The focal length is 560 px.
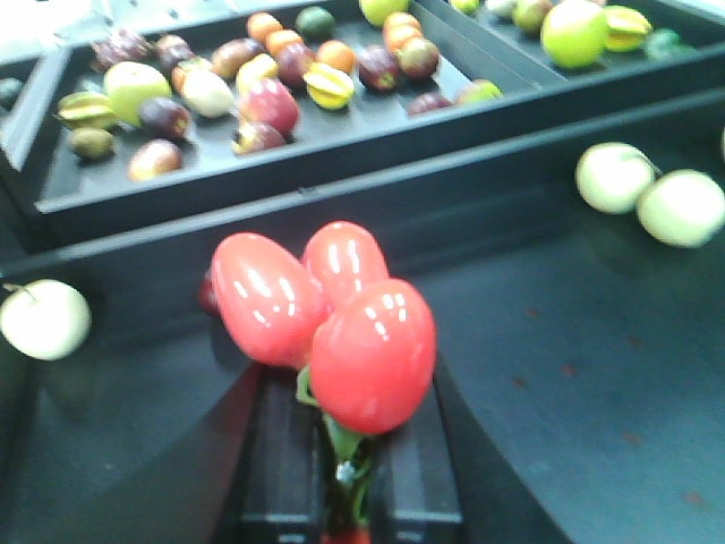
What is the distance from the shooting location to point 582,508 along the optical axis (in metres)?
0.43

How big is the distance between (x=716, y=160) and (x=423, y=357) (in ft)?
2.72

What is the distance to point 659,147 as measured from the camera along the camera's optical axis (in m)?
0.77

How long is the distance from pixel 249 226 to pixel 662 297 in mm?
464

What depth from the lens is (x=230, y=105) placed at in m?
1.05

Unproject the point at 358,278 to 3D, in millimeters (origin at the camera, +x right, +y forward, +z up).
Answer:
(2, 133, -7)

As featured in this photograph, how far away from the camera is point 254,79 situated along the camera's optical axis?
1.05 metres

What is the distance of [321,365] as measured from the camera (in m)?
0.10

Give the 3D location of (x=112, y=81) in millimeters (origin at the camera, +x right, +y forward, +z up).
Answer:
(-414, 982, 292)

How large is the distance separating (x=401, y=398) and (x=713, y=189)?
0.64 m

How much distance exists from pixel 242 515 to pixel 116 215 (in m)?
0.74

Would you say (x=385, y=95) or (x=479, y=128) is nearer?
(x=479, y=128)

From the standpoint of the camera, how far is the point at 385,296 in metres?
0.10

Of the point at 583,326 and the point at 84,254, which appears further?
the point at 84,254

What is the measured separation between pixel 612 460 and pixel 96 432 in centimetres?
46.3

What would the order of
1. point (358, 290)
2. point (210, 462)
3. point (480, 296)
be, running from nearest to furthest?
1. point (210, 462)
2. point (358, 290)
3. point (480, 296)

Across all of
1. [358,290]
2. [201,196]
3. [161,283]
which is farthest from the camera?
[201,196]

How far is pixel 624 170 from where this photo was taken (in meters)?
0.65

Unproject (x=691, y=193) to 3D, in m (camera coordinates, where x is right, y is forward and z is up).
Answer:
(0.365, 0.598, 0.058)

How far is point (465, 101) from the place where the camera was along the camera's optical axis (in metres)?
0.85

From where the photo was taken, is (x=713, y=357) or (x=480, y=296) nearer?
(x=713, y=357)

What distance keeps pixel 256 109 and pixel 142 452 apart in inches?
21.81

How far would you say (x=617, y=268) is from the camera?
0.62 m
